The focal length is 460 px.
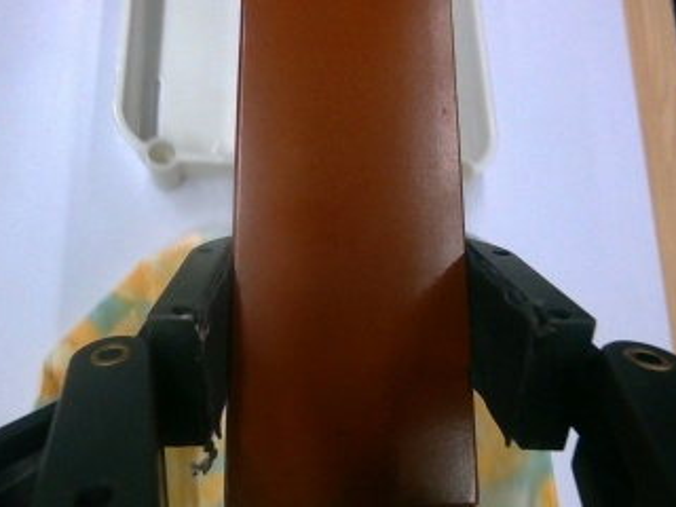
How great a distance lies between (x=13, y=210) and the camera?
221mm

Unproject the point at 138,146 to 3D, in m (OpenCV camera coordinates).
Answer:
(-0.094, -0.050, 0.209)

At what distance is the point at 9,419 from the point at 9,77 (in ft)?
0.58

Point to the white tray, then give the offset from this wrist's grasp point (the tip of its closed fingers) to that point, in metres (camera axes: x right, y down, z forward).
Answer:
(163, 148), offset (-0.083, -0.056, 0.100)

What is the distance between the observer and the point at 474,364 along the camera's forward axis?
0.08 metres

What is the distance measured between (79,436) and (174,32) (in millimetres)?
270

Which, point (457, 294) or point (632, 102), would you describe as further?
point (632, 102)

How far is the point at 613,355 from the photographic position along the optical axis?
0.218 ft

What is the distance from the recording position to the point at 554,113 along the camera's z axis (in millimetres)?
342

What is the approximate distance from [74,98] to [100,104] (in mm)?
13

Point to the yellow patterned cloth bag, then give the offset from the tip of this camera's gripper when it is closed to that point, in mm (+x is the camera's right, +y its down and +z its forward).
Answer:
[102, 317], offset (-116, 26, 105)

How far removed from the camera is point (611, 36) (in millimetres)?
372

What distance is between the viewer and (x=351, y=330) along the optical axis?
0.253 ft

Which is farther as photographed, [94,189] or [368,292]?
[94,189]

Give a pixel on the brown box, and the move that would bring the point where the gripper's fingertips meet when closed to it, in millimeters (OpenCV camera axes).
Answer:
(351, 241), offset (3, -8, -33)

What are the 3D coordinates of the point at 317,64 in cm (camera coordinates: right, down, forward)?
(-0.4, -3.5, 8.4)

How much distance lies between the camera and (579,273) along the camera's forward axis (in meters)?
0.33

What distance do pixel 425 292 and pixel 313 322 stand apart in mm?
20

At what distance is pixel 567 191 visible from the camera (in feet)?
1.09

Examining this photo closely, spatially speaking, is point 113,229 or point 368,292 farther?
point 113,229
